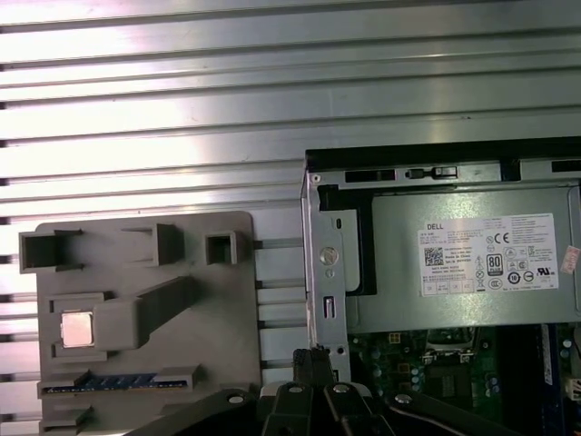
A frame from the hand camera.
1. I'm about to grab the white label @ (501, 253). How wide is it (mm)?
41
